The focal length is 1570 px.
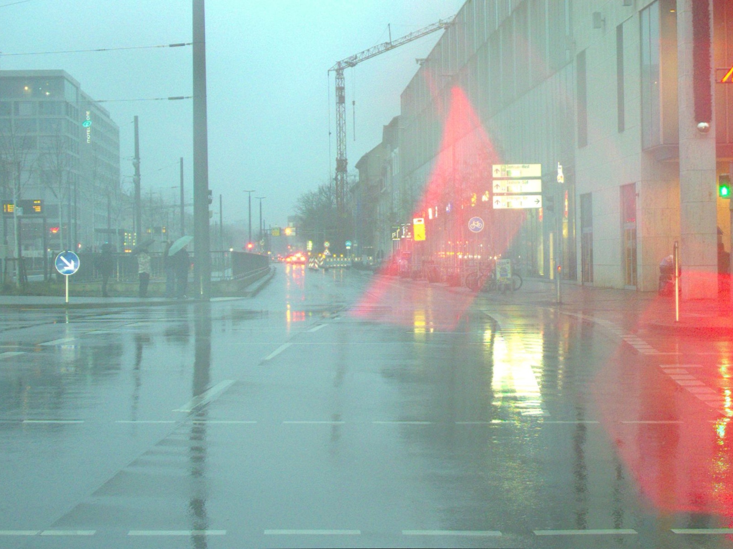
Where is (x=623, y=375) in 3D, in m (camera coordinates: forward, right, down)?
(56.11, 9.20, 3.59)

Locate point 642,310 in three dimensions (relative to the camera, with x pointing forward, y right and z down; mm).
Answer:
(56180, 9876, 1285)

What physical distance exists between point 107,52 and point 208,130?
6800mm

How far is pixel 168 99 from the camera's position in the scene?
129 ft

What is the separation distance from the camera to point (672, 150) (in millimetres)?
55885

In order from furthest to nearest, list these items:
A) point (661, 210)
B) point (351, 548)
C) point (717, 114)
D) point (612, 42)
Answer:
1. point (612, 42)
2. point (661, 210)
3. point (717, 114)
4. point (351, 548)

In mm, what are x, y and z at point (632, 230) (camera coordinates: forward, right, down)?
(54277, 9212, -1512)

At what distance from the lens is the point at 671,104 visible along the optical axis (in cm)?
4823

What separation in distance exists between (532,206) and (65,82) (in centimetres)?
2223

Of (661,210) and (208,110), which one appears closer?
(208,110)

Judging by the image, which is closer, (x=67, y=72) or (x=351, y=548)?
(x=351, y=548)

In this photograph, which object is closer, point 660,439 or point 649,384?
point 649,384

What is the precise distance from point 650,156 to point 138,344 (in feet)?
77.3

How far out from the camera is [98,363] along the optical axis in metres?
39.6

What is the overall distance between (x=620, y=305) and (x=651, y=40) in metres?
10.4

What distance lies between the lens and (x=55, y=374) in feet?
129

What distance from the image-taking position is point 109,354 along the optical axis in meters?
39.5

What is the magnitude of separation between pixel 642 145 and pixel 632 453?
11.3 m

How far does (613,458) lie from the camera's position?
2210 inches

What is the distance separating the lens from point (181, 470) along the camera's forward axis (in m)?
10.2

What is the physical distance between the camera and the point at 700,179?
45.0 metres

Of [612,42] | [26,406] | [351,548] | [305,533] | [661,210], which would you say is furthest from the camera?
[612,42]

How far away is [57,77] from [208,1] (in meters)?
7.75
